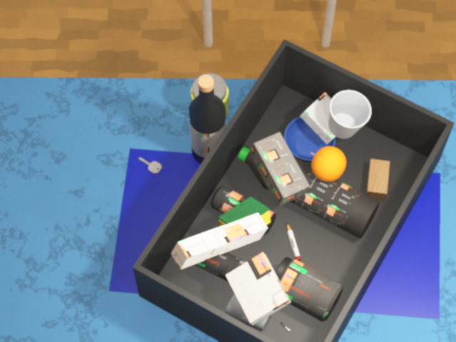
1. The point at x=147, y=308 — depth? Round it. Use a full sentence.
Relative to the camera, the point at x=147, y=308 sits at a depth of 2.2 m.
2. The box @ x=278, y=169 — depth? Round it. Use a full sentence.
Relative to the camera, the box @ x=278, y=169 sits at a depth of 2.2 m.
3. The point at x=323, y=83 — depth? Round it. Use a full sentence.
Relative to the camera, the point at x=323, y=83 sits at a depth of 2.4 m.
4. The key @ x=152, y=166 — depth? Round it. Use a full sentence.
Relative to the camera, the key @ x=152, y=166 sits at a depth of 2.4 m.
